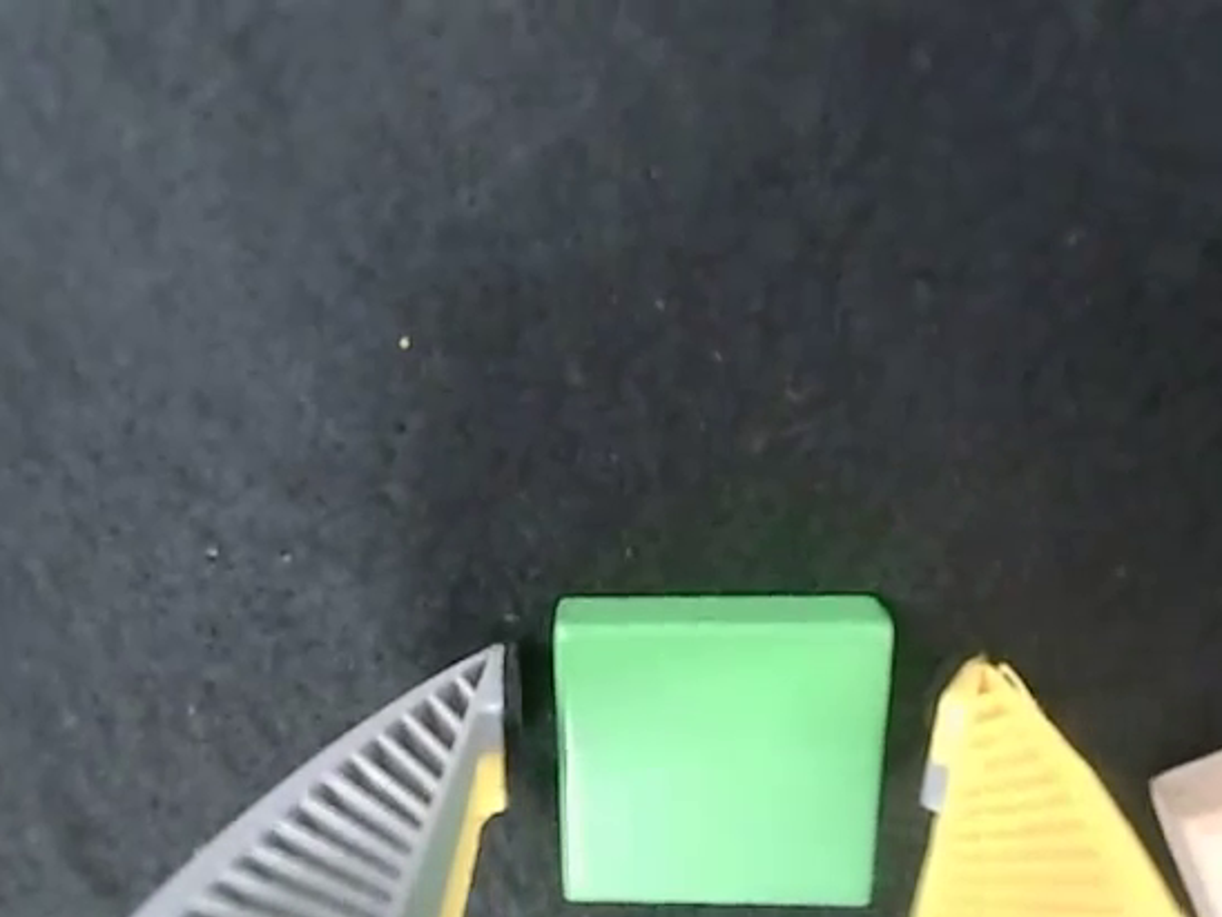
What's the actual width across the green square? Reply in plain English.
My estimate is 0.036 metres.
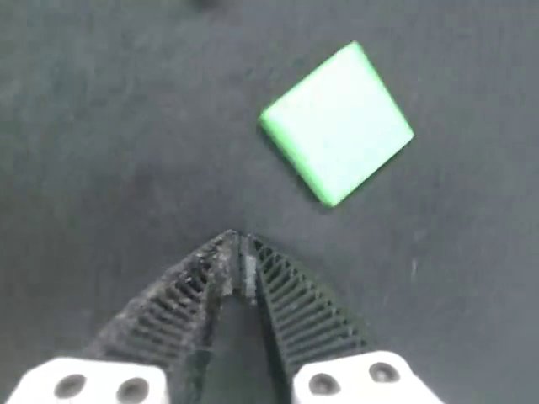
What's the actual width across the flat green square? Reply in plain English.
My estimate is 0.041 metres.
